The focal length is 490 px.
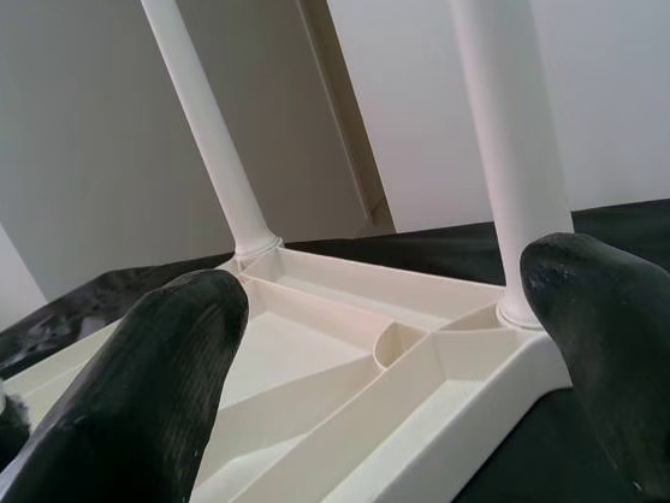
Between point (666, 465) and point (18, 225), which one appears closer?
point (666, 465)

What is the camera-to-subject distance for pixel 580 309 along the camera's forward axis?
0.079 m

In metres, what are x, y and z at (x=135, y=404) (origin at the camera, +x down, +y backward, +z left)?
(0.020, -0.063, 0.026)

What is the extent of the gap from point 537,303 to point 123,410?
0.251 ft

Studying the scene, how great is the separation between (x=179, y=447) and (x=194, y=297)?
2.3 cm

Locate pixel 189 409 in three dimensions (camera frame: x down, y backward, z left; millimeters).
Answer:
(23, -73, 22)

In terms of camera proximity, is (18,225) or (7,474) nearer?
(7,474)

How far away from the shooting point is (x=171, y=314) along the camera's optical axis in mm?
75

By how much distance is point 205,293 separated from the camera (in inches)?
3.33

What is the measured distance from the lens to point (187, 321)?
0.249ft

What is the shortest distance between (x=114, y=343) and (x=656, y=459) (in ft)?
0.251

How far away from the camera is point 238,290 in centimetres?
9.8

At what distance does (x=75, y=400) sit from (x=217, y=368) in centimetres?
2.4

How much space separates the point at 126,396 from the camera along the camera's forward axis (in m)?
0.063

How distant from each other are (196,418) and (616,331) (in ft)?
0.209

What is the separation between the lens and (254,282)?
18.62 inches

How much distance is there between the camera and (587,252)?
83 mm

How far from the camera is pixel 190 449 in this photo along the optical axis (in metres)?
0.074

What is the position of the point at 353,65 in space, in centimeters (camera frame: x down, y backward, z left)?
(-23.3, -59.7, -2.3)
